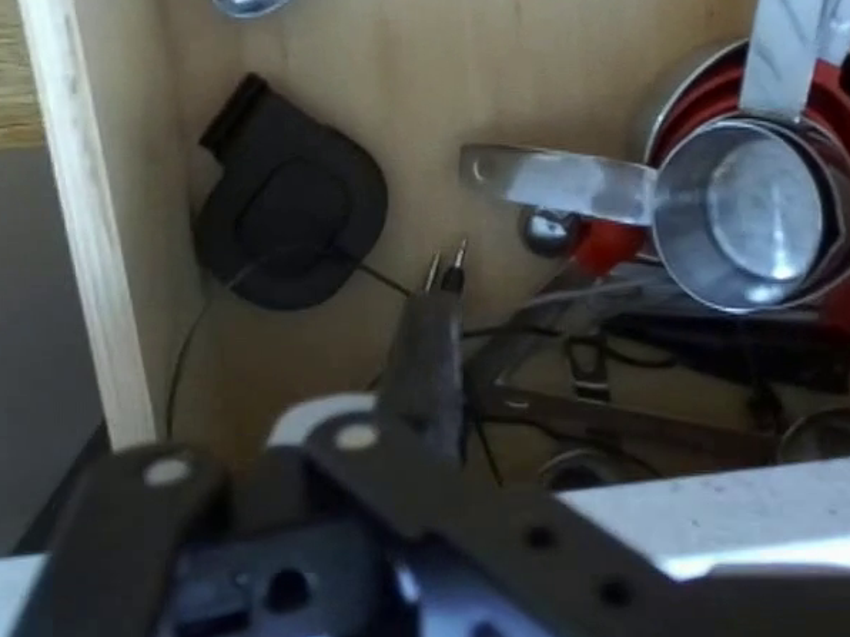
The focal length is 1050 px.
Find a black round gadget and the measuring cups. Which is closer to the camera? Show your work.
Black round gadget: pixel (290, 200), depth ≈ 34.3 cm
Measuring cups: pixel (756, 208), depth ≈ 30.6 cm
Comparison: 30.6 < 34.3
Answer: measuring cups
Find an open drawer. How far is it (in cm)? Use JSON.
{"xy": [74, 70], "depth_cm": 25.4}
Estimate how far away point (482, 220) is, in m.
0.364
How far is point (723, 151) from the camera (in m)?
0.305
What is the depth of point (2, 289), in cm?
48.5
